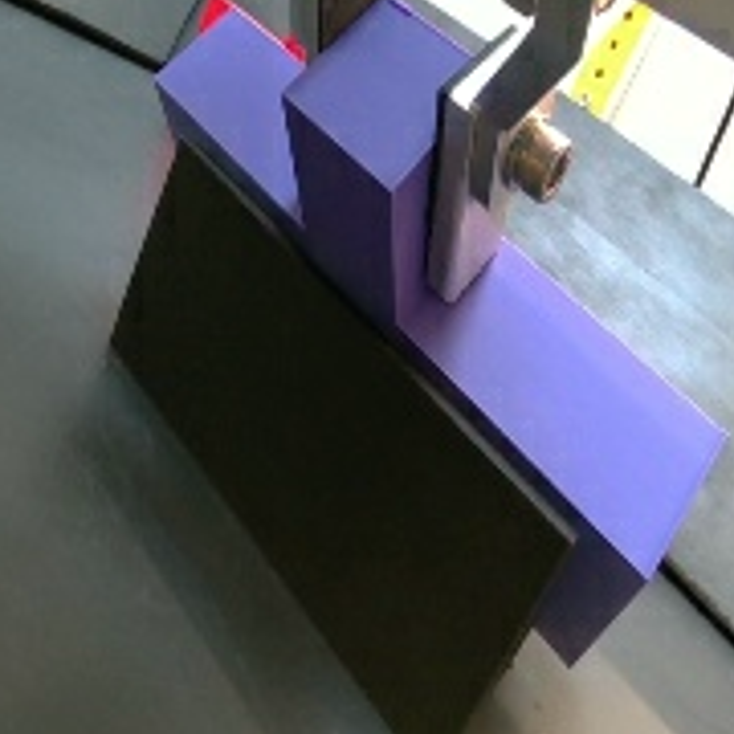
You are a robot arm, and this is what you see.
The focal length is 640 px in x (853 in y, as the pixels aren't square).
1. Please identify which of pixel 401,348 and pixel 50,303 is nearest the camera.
Pixel 401,348 is closer to the camera.
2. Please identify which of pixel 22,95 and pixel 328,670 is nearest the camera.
Pixel 328,670 is closer to the camera.
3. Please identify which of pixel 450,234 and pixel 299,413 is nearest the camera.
Pixel 450,234 is closer to the camera.
